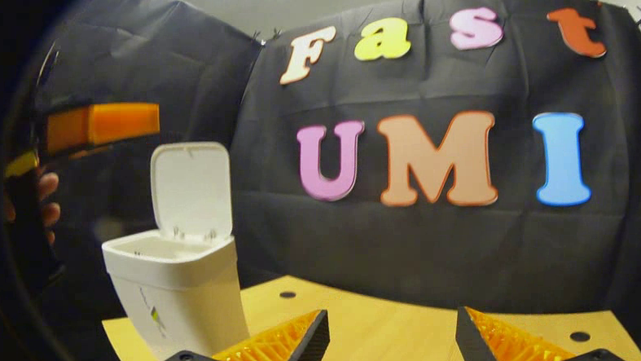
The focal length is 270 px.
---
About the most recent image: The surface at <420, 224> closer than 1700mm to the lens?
yes
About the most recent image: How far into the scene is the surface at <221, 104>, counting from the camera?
1387mm, roughly.
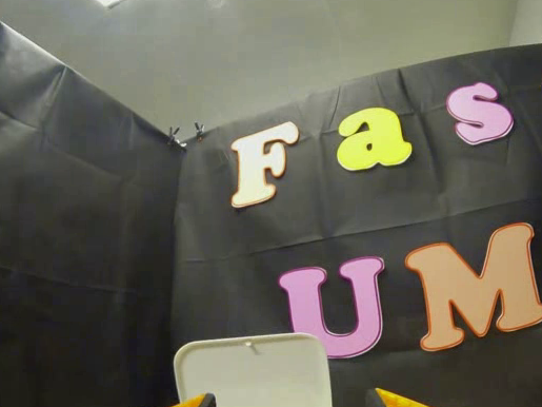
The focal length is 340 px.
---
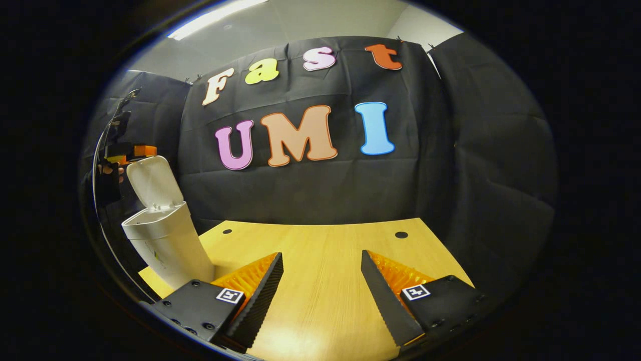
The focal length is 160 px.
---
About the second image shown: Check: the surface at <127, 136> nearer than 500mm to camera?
no
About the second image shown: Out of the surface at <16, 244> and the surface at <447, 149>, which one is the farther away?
the surface at <447, 149>
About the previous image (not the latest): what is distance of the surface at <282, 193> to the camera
1057mm from the camera.
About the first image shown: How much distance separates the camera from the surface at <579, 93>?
Maybe 470mm.
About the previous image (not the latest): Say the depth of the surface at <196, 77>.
I'd estimate 2198mm.
